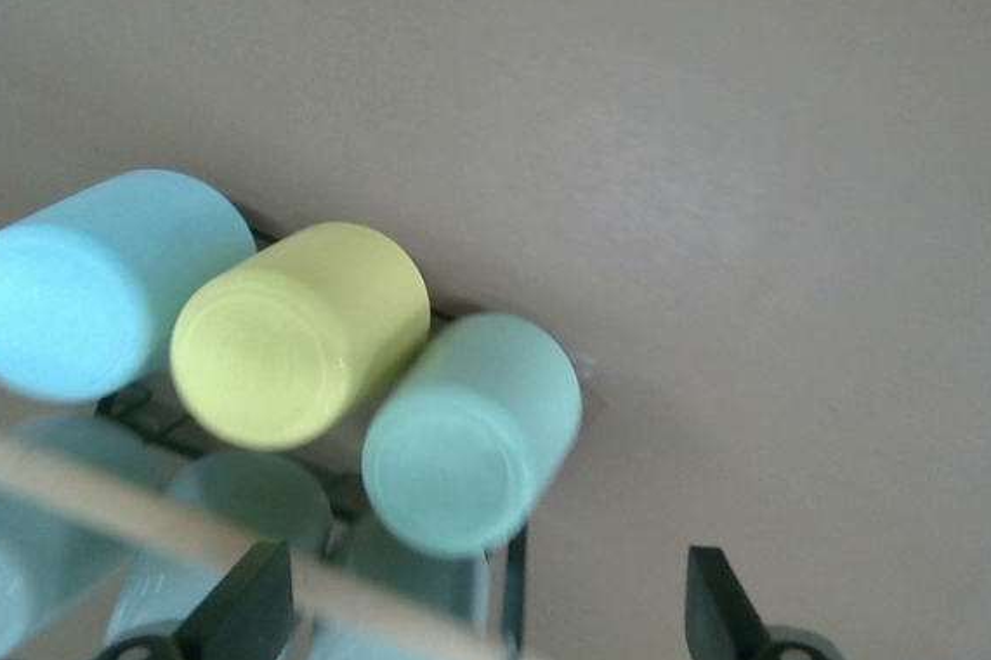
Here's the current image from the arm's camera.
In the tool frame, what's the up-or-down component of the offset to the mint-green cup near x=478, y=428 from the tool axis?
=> 1.8 cm up.
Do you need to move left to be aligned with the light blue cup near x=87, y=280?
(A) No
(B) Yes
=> B
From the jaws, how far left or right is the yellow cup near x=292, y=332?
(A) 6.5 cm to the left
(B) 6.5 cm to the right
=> A
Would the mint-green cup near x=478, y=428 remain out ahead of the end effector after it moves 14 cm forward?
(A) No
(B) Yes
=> A
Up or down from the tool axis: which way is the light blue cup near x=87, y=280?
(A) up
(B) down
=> A
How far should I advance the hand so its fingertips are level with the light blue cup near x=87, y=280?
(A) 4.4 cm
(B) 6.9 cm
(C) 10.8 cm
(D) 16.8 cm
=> A
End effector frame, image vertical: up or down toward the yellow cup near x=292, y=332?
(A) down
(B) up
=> B
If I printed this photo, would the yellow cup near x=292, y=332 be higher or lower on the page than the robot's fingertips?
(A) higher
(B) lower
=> A
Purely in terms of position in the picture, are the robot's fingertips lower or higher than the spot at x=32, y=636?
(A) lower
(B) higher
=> B
